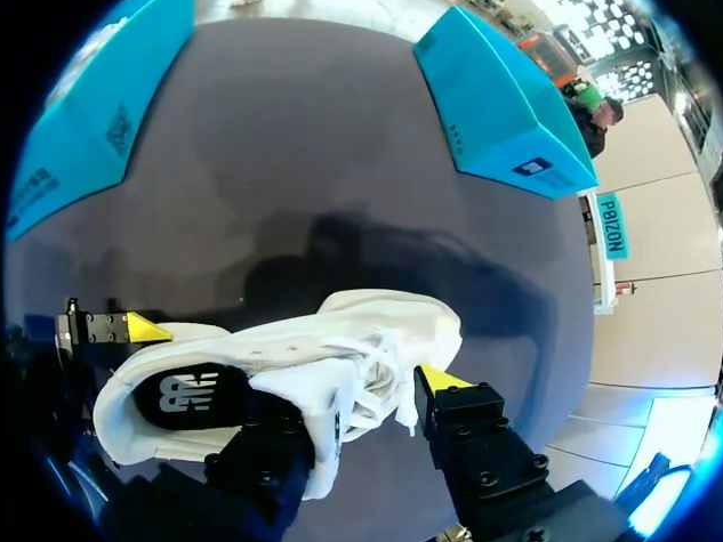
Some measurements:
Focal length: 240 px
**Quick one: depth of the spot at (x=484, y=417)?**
The spot at (x=484, y=417) sits about 6.9 cm away.

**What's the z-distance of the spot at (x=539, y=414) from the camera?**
The camera is 34.3 cm from the spot at (x=539, y=414).

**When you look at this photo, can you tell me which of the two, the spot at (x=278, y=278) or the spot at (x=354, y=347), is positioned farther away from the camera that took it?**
The spot at (x=278, y=278) is the farther one.

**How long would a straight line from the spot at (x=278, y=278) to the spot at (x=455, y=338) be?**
Best guess: 15.9 cm.

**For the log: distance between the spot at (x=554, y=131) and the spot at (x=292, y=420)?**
My estimate is 70.0 cm.

